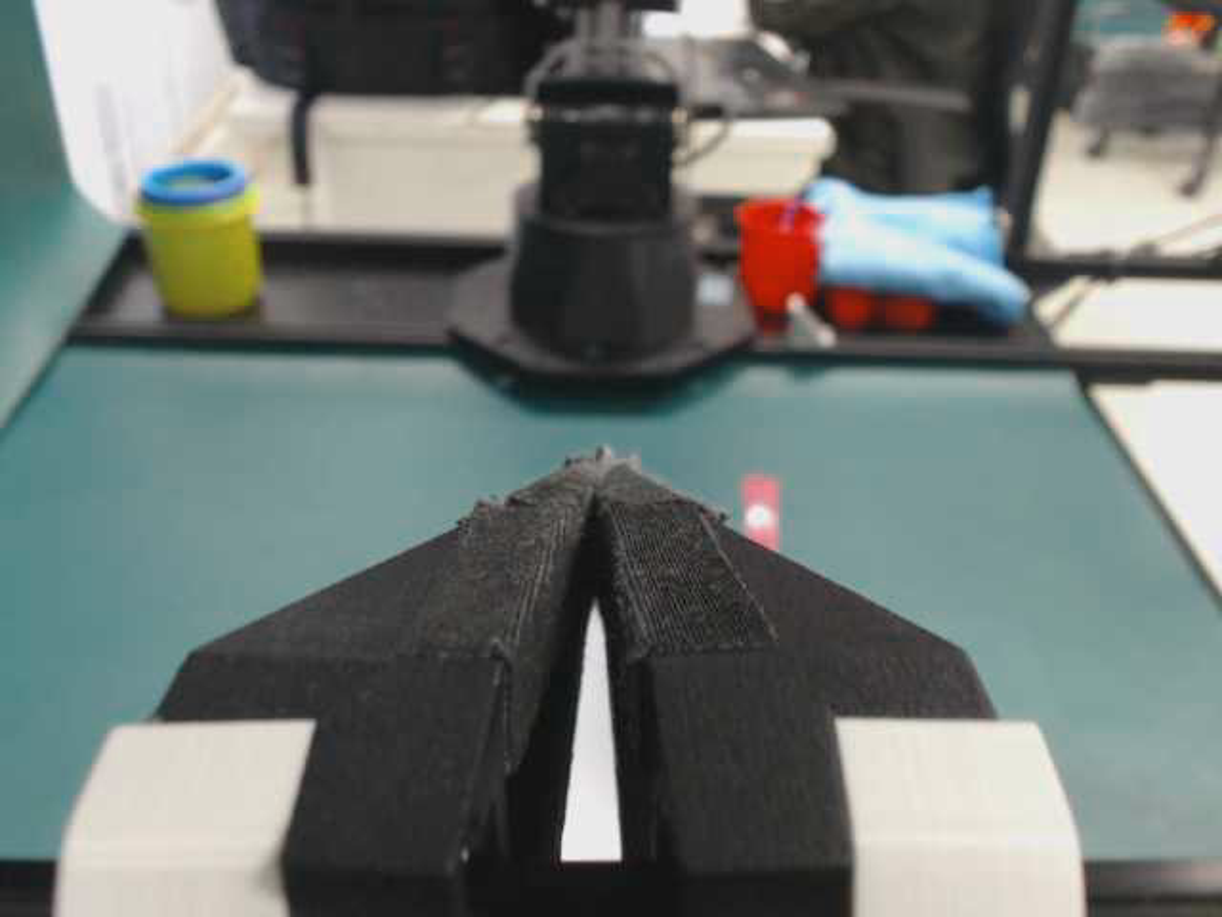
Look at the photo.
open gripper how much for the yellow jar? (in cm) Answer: about 7.5 centimeters
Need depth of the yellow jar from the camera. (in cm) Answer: about 81.7 centimeters
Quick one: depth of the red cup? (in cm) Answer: about 84.5 centimeters
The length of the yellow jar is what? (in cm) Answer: about 11.4 centimeters
